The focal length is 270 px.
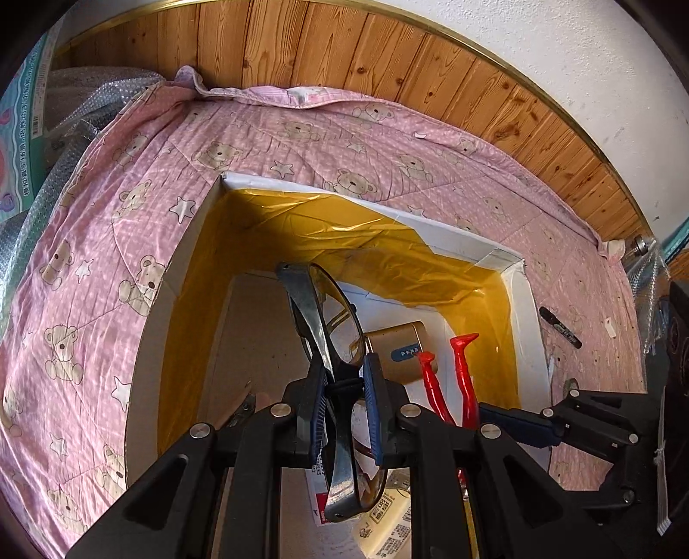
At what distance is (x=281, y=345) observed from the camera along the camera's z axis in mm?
213

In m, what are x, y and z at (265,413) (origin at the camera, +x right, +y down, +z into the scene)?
(-0.026, 0.039, 0.077)

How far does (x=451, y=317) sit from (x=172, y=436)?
254mm

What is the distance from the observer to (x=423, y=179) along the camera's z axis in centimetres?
35.2

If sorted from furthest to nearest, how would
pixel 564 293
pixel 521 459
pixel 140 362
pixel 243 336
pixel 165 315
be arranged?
pixel 564 293 → pixel 243 336 → pixel 165 315 → pixel 140 362 → pixel 521 459

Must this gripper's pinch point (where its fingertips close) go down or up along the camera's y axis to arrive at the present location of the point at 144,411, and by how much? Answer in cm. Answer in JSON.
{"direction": "down", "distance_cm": 1.8}

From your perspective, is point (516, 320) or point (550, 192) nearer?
point (516, 320)

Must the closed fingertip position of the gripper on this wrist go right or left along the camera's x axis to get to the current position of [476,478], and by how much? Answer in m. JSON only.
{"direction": "right", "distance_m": 0.038}

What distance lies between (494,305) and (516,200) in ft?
1.285

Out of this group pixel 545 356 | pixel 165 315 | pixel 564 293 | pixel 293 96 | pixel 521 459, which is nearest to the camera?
pixel 521 459

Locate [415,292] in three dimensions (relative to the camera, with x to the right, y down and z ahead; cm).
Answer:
(6.4, 0.0, 23.2)

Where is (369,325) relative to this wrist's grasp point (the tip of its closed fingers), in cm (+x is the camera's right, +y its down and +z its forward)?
(2.3, -0.4, 11.2)

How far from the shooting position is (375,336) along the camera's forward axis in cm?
19.1

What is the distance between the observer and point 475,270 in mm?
191

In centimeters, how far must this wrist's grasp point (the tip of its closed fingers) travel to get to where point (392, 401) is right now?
4.8

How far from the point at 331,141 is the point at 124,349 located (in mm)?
351

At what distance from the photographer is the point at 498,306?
18.9 centimetres

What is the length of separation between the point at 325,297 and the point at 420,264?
92 mm

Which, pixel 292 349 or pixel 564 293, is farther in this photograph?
pixel 564 293

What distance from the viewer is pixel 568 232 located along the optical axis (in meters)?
0.482

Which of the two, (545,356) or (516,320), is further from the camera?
(516,320)

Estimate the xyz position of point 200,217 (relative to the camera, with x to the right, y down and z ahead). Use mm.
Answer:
(-75, -39, 119)

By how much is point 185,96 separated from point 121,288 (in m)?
0.329

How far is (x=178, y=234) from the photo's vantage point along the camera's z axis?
216 millimetres

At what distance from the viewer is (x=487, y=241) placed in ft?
0.533

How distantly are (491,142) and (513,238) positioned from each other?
0.662 feet

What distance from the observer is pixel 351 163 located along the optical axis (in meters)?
0.319
